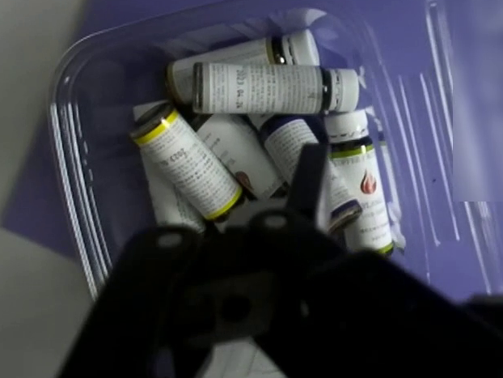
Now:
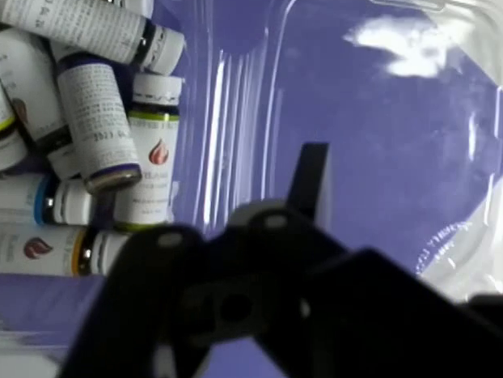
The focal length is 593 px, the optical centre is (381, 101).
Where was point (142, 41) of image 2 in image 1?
[324, 89]
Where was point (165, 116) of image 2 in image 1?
[362, 148]
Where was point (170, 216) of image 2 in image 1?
[398, 237]
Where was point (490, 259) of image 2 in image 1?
out of view
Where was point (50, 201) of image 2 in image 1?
hidden
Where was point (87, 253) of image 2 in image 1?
hidden
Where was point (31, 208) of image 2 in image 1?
hidden
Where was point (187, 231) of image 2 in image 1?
on the gripper
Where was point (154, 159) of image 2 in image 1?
[365, 190]
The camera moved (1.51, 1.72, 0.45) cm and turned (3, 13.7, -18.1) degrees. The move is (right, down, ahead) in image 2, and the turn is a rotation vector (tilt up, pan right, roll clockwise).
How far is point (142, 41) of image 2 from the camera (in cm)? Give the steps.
Same point in image 1: (324, 89)
Lens distortion: small
With the camera's turn undone = (324, 89) rotated by (-3, -13.7, 18.1) degrees = (179, 79)
Disparity in y = 79 - 41 = 38 px
Pixels from centre = 79 - 101 = -22 px
Depth = (focal length * move down - pixels from centre * move ahead) / disparity = (593 * 1.72 - (-22) * 0.45) / 38 = (1019.96 - (-9.9)) / 38 = 1029.86 / 38 = 27.1 cm
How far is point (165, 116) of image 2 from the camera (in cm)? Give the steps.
Same point in image 1: (362, 148)
Lens distortion: small
With the camera's turn undone = (362, 148) rotated by (-3, -13.7, 18.1) degrees = (198, 150)
Disparity in y = 150 - 116 = 34 px
Pixels from centre = 150 - 101 = 49 px
Depth = (focal length * move down - pixels from centre * move ahead) / disparity = (593 * 1.72 - 49 * 0.45) / 34 = (1019.96 - 22.05) / 34 = 997.91 / 34 = 29.4 cm
